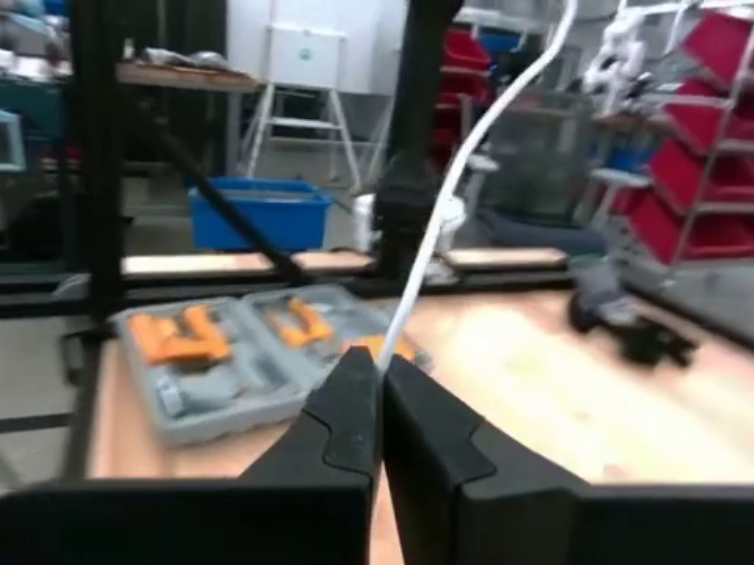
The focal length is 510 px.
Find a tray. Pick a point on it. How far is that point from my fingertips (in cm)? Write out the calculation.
Where the fingertips would meet: pixel (378, 371), depth ≈ 10.9 cm
Tray: pixel (258, 369), depth ≈ 44.1 cm
Forward = object depth - fingertip depth = 44.1 - 10.9 = 33.2 cm
Right of the fingertips ≈ -7.2 cm
Down from the fingertips ≈ 5.5 cm
Distance = √(forward² + right² + down²) = √(33.2² + (-7.2)² + 5.5²) = 34.4 cm
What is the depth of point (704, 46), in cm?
256.5
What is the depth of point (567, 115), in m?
2.29
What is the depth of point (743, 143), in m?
2.59
